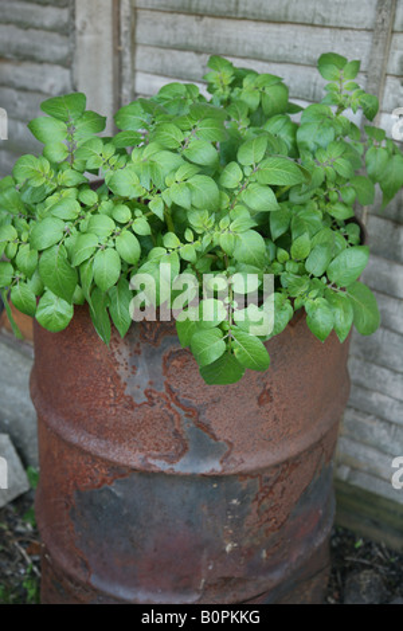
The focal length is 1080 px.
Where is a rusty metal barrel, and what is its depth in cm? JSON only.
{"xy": [184, 470], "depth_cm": 210.6}
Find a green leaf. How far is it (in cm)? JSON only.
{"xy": [121, 306], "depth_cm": 192.5}
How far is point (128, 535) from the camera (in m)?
2.221
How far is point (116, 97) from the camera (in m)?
2.930
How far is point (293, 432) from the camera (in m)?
2.164
